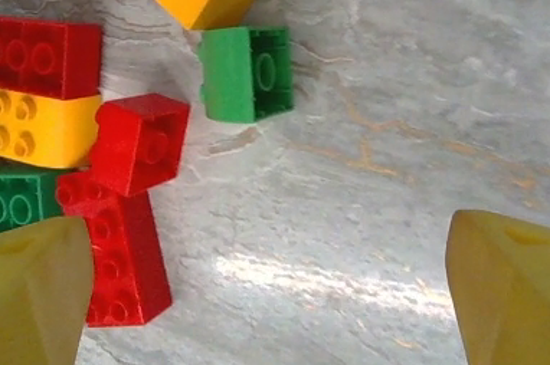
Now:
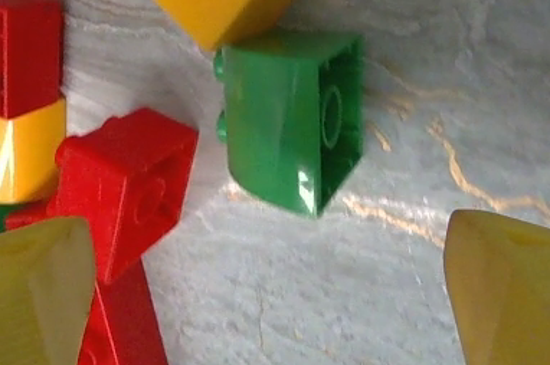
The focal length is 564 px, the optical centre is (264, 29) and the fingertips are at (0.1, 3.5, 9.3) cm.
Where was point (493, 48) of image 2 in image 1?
[363, 26]
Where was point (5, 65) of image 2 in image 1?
[64, 62]
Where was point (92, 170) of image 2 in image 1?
[117, 119]
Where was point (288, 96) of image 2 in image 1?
[235, 51]
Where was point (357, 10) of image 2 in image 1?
[285, 12]
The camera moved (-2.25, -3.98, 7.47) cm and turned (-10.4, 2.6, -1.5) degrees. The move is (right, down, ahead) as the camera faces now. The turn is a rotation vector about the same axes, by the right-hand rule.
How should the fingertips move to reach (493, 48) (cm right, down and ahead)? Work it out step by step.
In image 1: (363, 26)
Lens distortion: small
Corrected for the turn = (363, 26) rotated by (10.4, -2.6, 1.5) degrees = (340, -75)
Parallax in x = 340 − 493 = -153 px
Pixels from centre = 340 − 264 = 76 px
Depth = (focal length × move right − pixels from centre × move ahead) / parallax = (564 × (-2.25) − 76 × 7.47) / (-153) = (-1269 − 567.72) / (-153) = -1836.72 / (-153) = 12.0 cm
Right of the camera = (x − centre x) × depth / focal length = (493 − 264) × 12.0 / 564 = 4.9 cm
Down from the camera = (y − centre y) × depth / focal length = (48 − 29) × 12.0 / 564 = 0.4 cm
Offset = (right, down, depth) − fingertips = (4.9, 0.4, 12.0) − (0.1, 3.5, 9.3) = (4.8, -3.1, 2.7) cm
Would closing now pinch that exact spot? no
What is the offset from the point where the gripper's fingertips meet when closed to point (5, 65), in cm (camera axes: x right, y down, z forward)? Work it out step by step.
In image 1: (64, 62)
Lens distortion: small
Corrected for the turn = (64, 62) rotated by (10.4, -2.6, 1.5) degrees = (34, -47)
Parallax in y = -47 − 65 = -112 px
Pixels from centre = -47 − 29 = -76 px
Depth = (focal length × move down − pixels from centre × move ahead) / parallax = (564 × (-3.98) − (-76) × 7.47) / (-112) = (-2244.72 − (-567.72)) / (-112) = -1677 / (-112) = 15.0 cm
Right of the camera = (x − centre x) × depth / focal length = (5 − 264) × 15.0 / 564 = -6.9 cm
Down from the camera = (y − centre y) × depth / focal length = (65 − 29) × 15.0 / 564 = 1.0 cm
Offset = (right, down, depth) − fingertips = (-6.9, 1.0, 15.0) − (0.1, 3.5, 9.3) = (-7.0, -2.5, 5.7) cm
Would closing now pinch that exact spot? no
